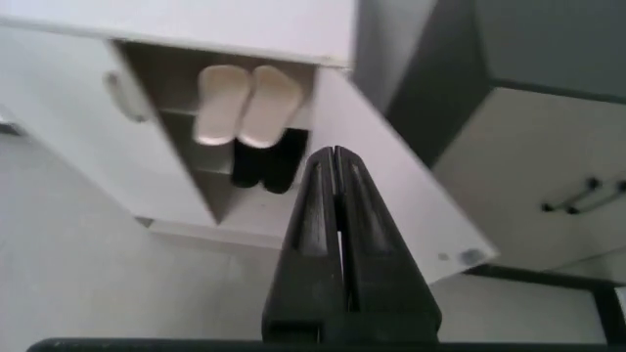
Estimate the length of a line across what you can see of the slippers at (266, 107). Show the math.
True size ≈ 8.7 cm
Edges: (250, 103), (293, 114)
Size in pixels = √((293 − 250)² + (114 − 103)²) = 44 px
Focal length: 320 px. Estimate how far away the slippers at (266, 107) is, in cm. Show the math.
Distance = focal length × true size ÷ size in pixels = 320 × 8.7 ÷ 44 = 63.3 cm
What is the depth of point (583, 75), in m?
0.405
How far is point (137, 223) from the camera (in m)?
1.160
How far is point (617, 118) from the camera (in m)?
0.397
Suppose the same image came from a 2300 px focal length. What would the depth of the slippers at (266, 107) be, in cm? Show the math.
Distance = focal length × true size ÷ size in pixels = 2300 × 8.7 ÷ 44 = 454.8 cm
